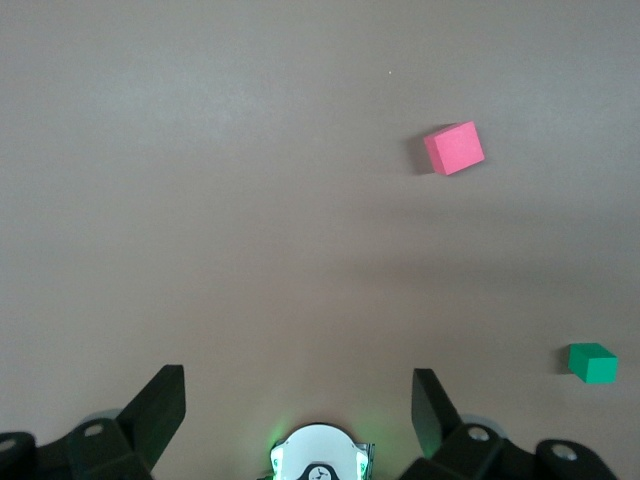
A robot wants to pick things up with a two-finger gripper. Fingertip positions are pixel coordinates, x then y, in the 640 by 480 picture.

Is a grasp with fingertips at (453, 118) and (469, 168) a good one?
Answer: Yes

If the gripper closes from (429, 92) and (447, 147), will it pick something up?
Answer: No

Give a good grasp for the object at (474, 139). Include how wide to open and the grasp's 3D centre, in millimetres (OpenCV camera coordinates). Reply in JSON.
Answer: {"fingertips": [[449, 120], [453, 175]], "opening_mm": 82, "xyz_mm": [195, -146, 588]}

